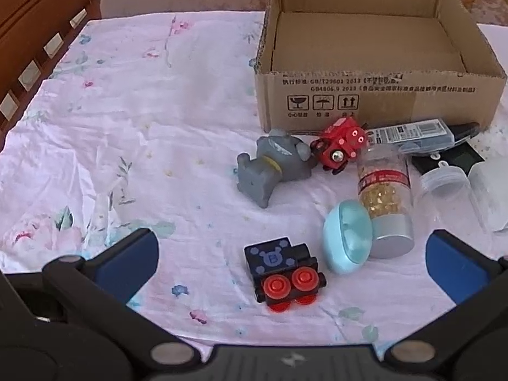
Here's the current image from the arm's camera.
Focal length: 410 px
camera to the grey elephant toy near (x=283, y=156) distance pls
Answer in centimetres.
35.9 cm.

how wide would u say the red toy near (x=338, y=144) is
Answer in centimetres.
I'd say 4.8 cm.

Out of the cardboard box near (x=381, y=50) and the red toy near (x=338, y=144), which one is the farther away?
I think the cardboard box.

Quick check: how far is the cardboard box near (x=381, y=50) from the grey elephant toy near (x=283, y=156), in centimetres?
About 24.1 cm apart.

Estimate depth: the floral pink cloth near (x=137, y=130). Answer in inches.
It's roughly 16.8 in from the lens.

